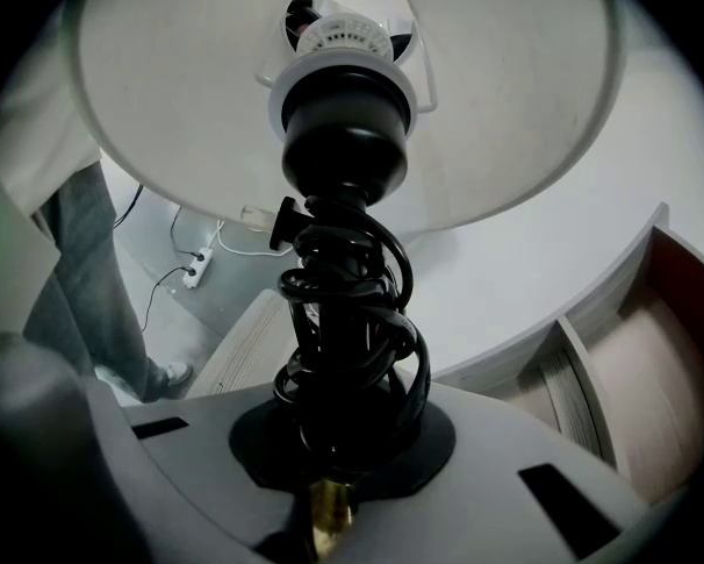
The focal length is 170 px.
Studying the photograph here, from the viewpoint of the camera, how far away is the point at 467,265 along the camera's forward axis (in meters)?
0.538

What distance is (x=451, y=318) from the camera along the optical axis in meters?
0.479

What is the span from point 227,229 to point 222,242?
10.2 centimetres

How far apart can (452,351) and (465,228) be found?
0.539 metres

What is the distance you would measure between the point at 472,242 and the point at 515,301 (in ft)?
1.081

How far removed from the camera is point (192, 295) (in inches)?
21.65

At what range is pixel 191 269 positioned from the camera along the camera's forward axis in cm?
56.3

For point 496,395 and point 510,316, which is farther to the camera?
point 510,316

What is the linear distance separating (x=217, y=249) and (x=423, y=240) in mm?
1082

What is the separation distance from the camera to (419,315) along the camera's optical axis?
1.990 ft

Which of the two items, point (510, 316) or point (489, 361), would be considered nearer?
point (489, 361)

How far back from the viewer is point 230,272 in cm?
70.0

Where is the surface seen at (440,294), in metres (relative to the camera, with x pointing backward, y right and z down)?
(-0.577, 0.313, 0.046)

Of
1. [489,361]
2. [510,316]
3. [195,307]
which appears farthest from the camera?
[195,307]

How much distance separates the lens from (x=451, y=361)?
392 millimetres

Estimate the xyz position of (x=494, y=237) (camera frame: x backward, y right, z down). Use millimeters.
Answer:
(-486, 482, -148)

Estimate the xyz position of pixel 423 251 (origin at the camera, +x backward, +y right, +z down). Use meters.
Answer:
(-0.876, 0.376, -0.158)

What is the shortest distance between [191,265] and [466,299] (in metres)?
1.017

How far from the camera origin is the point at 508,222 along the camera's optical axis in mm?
456

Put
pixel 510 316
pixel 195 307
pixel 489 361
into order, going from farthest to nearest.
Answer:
pixel 195 307 > pixel 510 316 > pixel 489 361

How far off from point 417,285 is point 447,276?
0.157 meters

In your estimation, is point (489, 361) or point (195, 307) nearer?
point (489, 361)

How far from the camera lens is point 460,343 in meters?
0.401
